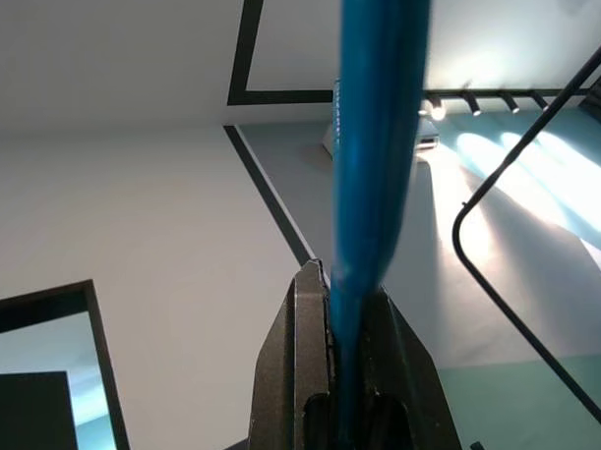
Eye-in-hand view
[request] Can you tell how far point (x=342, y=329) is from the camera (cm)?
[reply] ~7.3 centimeters.
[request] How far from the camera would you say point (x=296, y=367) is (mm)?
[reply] ~68 millimeters.
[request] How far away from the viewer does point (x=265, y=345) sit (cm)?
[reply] ~7.5 centimeters.
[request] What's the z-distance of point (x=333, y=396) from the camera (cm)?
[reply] ~6.7 centimeters.
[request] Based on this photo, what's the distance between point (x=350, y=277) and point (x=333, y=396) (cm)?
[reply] ~2.0 centimeters.
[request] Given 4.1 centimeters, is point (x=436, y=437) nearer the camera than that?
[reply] No.
